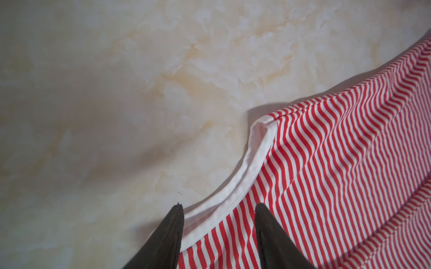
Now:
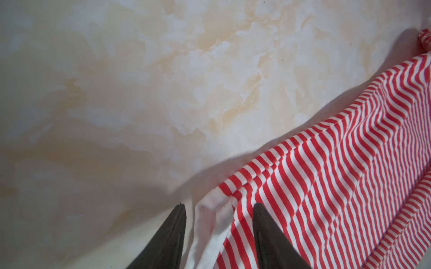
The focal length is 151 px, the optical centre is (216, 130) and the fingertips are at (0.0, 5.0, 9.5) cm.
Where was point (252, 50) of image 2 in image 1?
[287, 39]
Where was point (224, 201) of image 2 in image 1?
[272, 121]
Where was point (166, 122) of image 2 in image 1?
[235, 74]
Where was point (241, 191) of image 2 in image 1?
[282, 118]
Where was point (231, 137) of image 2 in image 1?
[272, 90]
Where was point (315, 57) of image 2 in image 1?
[331, 47]
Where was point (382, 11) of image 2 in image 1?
[385, 20]
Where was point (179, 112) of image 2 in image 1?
[242, 69]
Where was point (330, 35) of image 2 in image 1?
[342, 34]
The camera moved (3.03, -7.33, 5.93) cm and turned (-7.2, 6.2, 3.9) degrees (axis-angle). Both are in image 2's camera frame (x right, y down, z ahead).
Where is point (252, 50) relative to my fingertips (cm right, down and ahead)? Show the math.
Same point in image 1: (287, 39)
Lens distortion: small, but non-square pixels can throw off triangulation
Estimated depth ≈ 11.4 cm
Right of the camera ≈ 2.7 cm
Down from the camera ≈ -5.7 cm
Offset = (right, down, depth) - fingertips = (2.7, -5.7, 11.4) - (0.0, 5.0, 9.5) = (2.7, -10.7, 1.9) cm
Is that point where the fingertips would close? no
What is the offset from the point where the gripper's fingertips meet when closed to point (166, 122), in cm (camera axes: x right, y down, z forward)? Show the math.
Same point in image 1: (235, 74)
Lens distortion: small
Without the rotation = (235, 74) rotated by (7.2, -6.2, -3.9) degrees = (214, 51)
Disparity in y = 51 - 122 = -71 px
Pixels from centre = 51 - 130 = -79 px
Depth = (focal length * move down - pixels from centre * move ahead) / disparity = (151 * (-7.33) - (-79) * 5.93) / (-71) = (-1106.83 - (-468.47)) / (-71) = -638.36 / (-71) = 9.0 cm
Right of the camera = (x - centre x) * depth / focal length = (166 - 216) * 9.0 / 151 = -3.0 cm
Down from the camera = (y - centre y) * depth / focal length = (122 - 130) * 9.0 / 151 = -0.5 cm
Offset = (right, down, depth) - fingertips = (-3.0, -0.5, 9.0) - (0.0, 5.0, 9.5) = (-3.0, -5.5, -0.5) cm
Is that point where the fingertips would close? no
